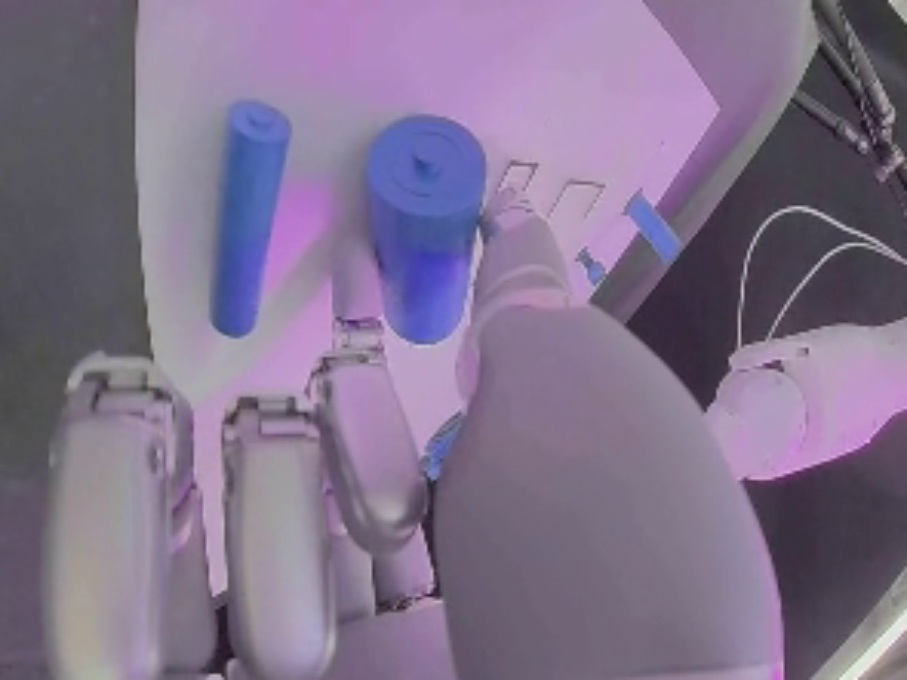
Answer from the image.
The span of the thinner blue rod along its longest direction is 5.0 centimetres.
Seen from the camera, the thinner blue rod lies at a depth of 8.5 centimetres.
